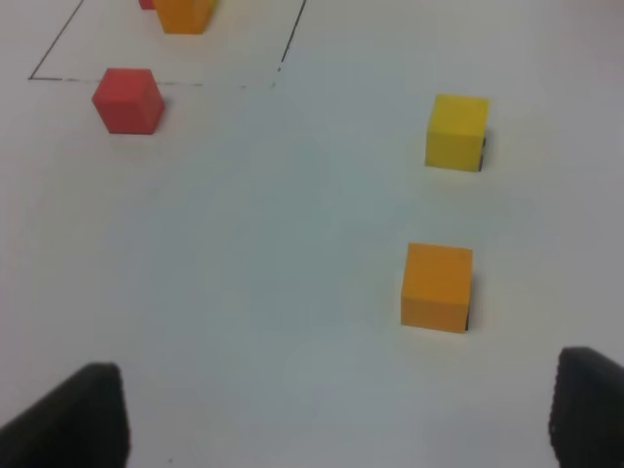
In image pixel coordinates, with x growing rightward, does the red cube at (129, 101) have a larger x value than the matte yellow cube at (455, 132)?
No
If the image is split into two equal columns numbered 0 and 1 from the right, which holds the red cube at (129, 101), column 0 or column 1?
Column 1
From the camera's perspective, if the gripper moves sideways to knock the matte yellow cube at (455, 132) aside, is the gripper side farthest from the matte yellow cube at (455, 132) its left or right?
Left
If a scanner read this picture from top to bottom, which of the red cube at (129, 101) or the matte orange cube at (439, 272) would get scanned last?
The matte orange cube
